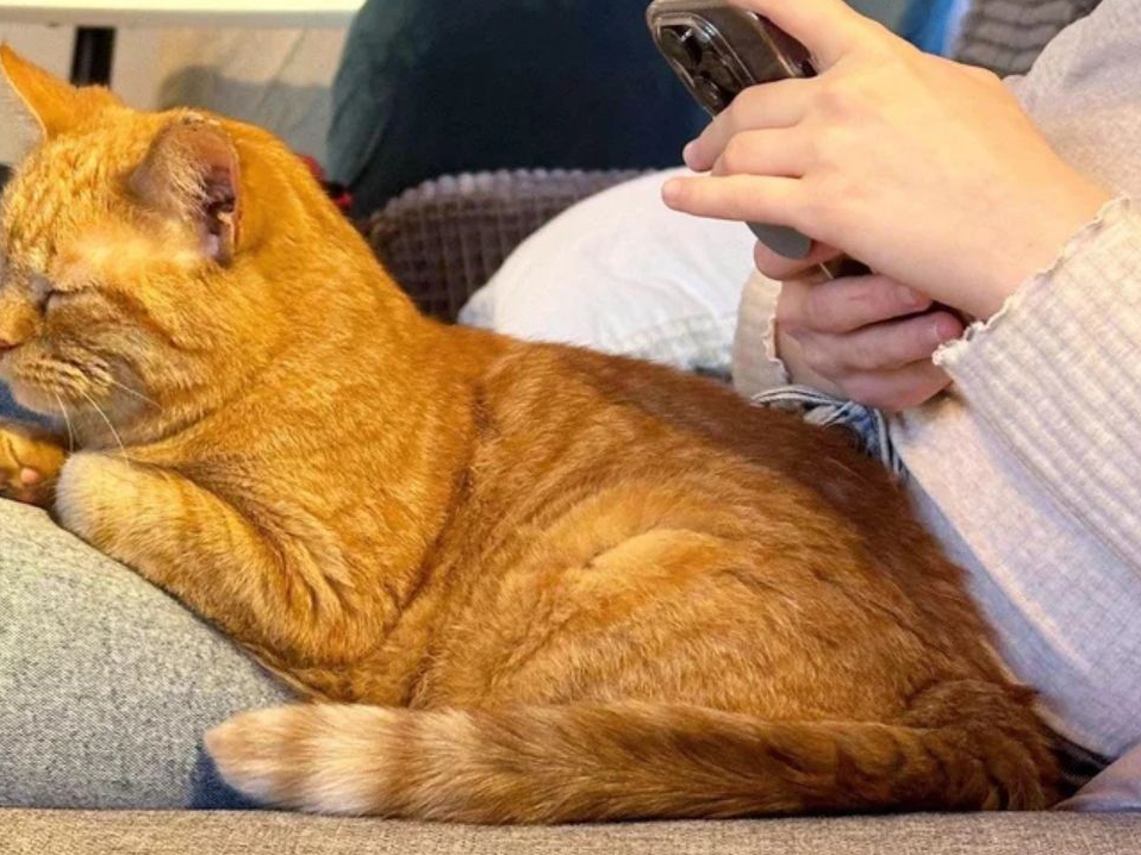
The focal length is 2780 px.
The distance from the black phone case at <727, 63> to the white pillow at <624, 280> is 0.41 meters.
